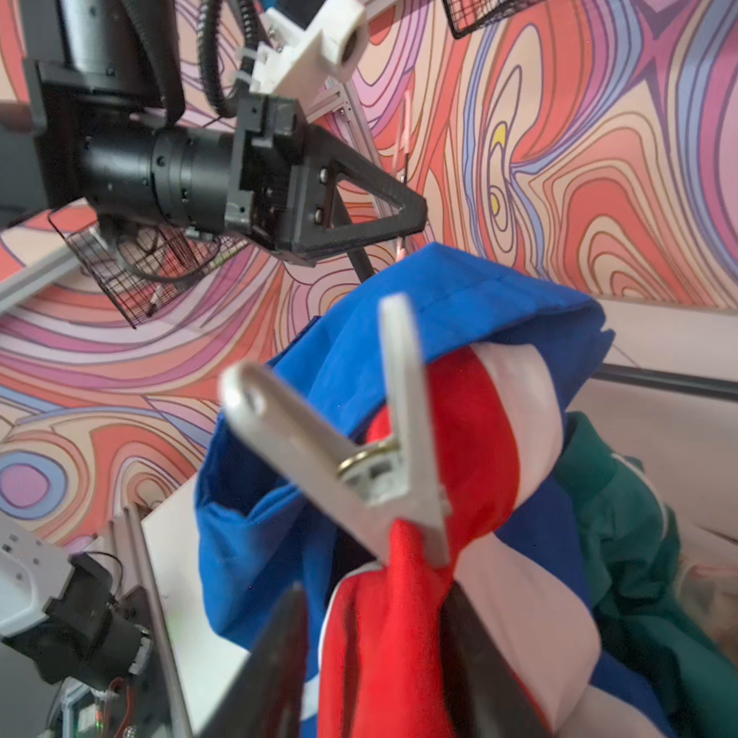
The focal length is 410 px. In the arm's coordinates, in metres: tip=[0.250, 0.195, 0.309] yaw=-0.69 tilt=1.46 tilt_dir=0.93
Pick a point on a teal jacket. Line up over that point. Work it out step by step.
Teal jacket: at (631, 542)
Spot straight below the gripper: (379, 604)
Error right in the picture ≈ 0.094 m
Error up in the picture ≈ 0.100 m
Picture right, in the arm's axes = (cos(yaw), sin(yaw)) = (cos(-0.69), sin(-0.69)) = (0.771, -0.637)
Picture up, in the arm's axes = (-sin(yaw), cos(yaw)) = (0.637, 0.771)
Move = error right × picture right + error up × picture up = 0.094 × (0.771, -0.637) + 0.100 × (0.637, 0.771) = (0.136, 0.017) m
New position = tip + move = (0.250, 0.195) + (0.136, 0.017) = (0.386, 0.212) m
Distance to move = √(0.136² + 0.017²) = 0.137 m
Lined up already (within 0.02 m)? 0.137 ≥ 0.02, so no
